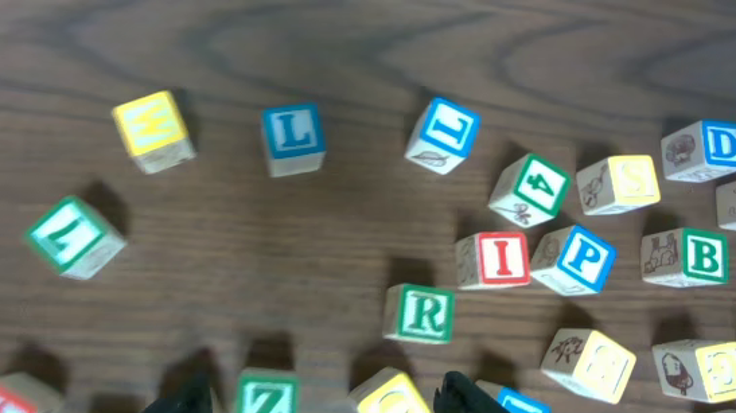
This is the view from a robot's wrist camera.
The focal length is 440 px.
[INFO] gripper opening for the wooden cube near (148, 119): 0.03 m
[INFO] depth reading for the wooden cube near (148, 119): 0.23 m
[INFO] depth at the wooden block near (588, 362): 0.24 m
